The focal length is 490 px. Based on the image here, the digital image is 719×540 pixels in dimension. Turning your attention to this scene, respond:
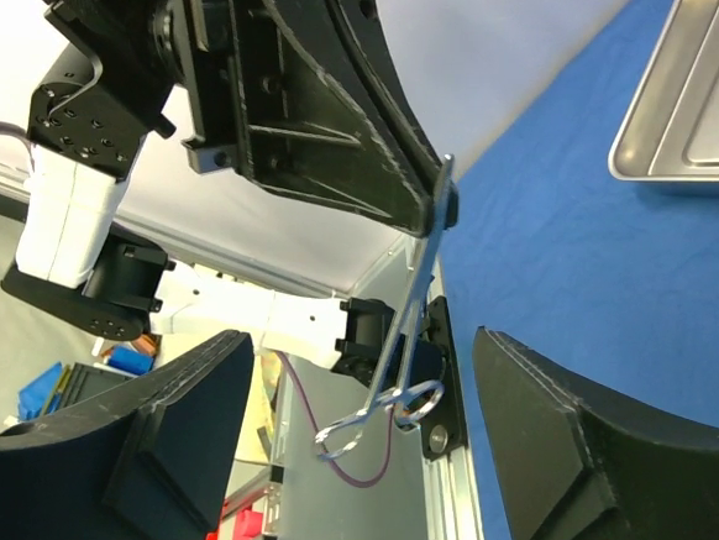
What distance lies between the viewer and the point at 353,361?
52.2 centimetres

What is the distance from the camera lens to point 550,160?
545 millimetres

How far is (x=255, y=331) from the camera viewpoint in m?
0.493

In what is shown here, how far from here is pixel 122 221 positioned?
0.812m

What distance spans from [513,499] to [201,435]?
72 millimetres

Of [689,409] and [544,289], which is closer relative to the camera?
[689,409]

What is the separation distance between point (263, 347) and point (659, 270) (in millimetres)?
372

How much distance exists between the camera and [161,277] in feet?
1.540

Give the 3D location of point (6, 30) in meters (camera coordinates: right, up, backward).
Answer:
(-0.430, 0.292, -0.589)

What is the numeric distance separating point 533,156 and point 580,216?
0.131 meters

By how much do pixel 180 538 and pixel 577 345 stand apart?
399 millimetres

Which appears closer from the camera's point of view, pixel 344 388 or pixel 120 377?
pixel 344 388

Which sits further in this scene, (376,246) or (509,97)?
(376,246)

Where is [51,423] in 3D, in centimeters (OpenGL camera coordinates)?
(-4.8, -2.4, -7.5)

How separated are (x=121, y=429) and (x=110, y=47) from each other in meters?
0.246

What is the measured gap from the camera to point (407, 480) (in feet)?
1.866

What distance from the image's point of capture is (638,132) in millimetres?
417

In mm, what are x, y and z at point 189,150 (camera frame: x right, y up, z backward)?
(-66, 47, -189)

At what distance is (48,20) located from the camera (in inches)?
9.10

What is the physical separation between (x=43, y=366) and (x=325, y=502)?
6.427 ft

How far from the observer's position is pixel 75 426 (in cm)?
7.1

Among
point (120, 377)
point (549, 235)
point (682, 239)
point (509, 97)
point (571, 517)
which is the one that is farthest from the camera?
point (120, 377)

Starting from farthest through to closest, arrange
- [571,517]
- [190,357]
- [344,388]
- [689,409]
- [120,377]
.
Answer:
1. [120,377]
2. [344,388]
3. [689,409]
4. [190,357]
5. [571,517]
